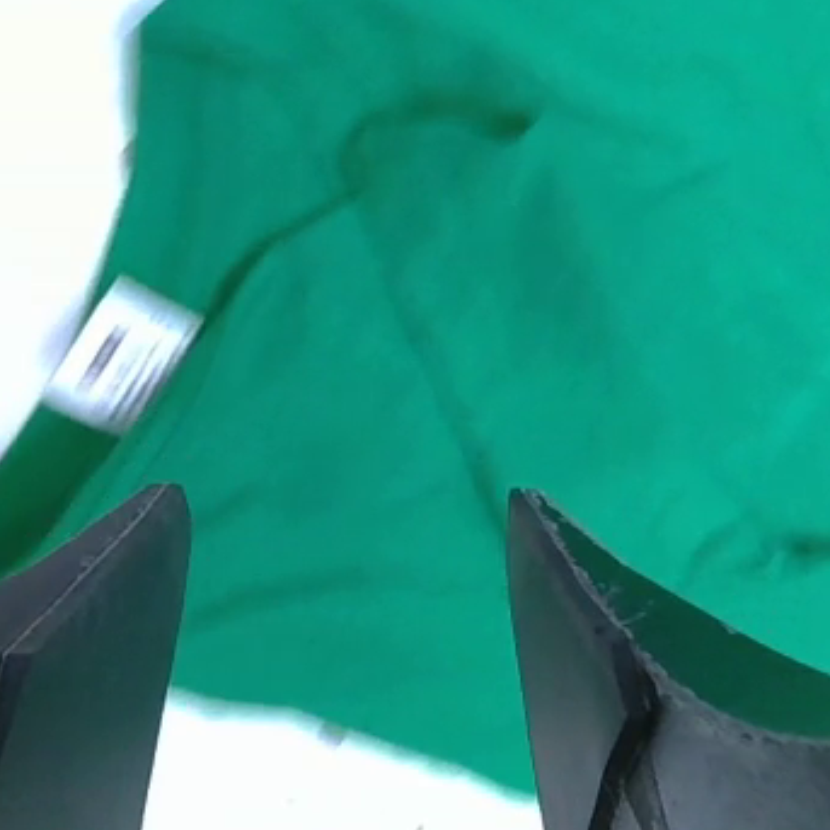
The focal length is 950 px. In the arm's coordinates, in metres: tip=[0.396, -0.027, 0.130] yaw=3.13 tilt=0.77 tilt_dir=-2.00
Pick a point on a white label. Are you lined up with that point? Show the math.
White label: at (114, 352)
Where the gripper would land, going straight down: (200, 381)
Offset right in the picture ≈ -0.022 m
Offset up in the picture ≈ 0.010 m
Picture right, in the arm's axes = (cos(yaw), sin(yaw)) = (cos(3.13), sin(3.13)) = (-1.000, 0.012)
Picture up, in the arm's axes = (-sin(yaw), cos(yaw)) = (-0.012, -1.000)
Move = offset right * picture right + offset up * picture up = -0.022 * (-1.000, 0.012) + 0.010 * (-0.012, -1.000) = (0.022, -0.010) m
New position = tip + move = (0.396, -0.027) + (0.022, -0.010) = (0.418, -0.037) m
Distance to move = sqrt(0.022^2 + (-0.010)^2) = 0.024 m
Lined up (within 0.02 m)? 0.024 >= 0.02, so no
